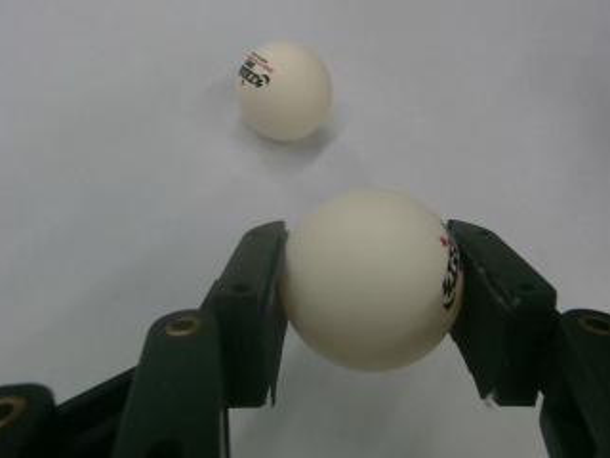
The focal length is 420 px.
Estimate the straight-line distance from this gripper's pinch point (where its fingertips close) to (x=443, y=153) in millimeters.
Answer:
112

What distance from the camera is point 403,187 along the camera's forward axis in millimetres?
187

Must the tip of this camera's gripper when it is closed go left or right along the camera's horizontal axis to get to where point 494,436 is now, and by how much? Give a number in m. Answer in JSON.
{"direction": "right", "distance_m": 0.052}

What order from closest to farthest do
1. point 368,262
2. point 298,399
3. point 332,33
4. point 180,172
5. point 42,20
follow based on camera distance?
1. point 368,262
2. point 298,399
3. point 180,172
4. point 42,20
5. point 332,33

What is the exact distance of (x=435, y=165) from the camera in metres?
0.197

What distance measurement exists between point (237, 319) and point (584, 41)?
322 millimetres

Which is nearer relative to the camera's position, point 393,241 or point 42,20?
point 393,241

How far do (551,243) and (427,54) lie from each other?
0.126 m

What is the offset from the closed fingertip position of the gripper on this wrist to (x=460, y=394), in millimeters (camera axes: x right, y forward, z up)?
(41, 35, -53)

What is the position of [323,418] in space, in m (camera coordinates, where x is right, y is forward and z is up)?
(0.006, 0.137, -0.063)

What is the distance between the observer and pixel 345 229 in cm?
7.0

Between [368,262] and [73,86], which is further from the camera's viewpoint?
[73,86]

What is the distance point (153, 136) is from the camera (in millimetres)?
177

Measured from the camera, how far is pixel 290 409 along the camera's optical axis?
0.449ft

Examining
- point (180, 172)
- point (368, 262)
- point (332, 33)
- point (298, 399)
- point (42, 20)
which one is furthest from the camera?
point (332, 33)

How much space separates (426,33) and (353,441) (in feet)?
0.734

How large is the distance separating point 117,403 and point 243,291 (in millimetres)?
26

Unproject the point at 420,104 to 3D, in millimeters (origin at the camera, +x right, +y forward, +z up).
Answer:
(61, 214, 66)

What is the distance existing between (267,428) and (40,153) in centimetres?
13.3

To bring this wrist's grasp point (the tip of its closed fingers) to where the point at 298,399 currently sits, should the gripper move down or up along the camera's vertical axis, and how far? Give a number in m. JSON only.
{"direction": "down", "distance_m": 0.050}

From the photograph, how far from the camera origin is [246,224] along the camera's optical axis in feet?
0.541

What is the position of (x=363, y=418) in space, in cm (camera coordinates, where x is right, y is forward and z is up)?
(2.0, 13.9, -6.4)

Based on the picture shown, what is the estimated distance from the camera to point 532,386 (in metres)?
0.064

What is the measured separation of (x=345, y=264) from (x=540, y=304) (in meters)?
0.030

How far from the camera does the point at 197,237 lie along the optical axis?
15.9cm

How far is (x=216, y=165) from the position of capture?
17.5cm
